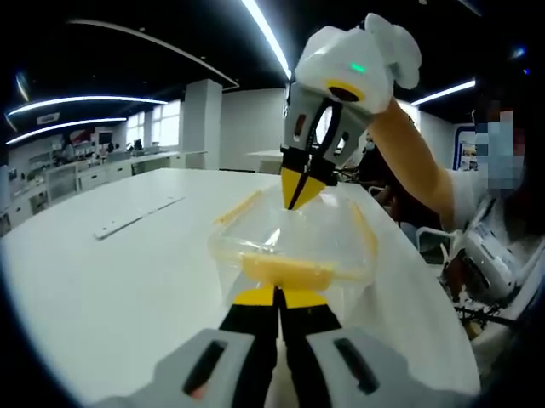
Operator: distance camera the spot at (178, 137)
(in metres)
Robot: Looks like 4.750m.
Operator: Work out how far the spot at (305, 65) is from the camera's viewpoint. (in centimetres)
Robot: Its depth is about 9.3cm.
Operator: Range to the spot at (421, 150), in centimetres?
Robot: Looks like 19.6cm.
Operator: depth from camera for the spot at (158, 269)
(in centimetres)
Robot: About 18.5cm.
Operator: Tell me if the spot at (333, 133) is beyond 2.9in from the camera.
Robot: yep
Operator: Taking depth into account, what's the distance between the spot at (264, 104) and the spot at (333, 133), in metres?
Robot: Looks like 5.232m.
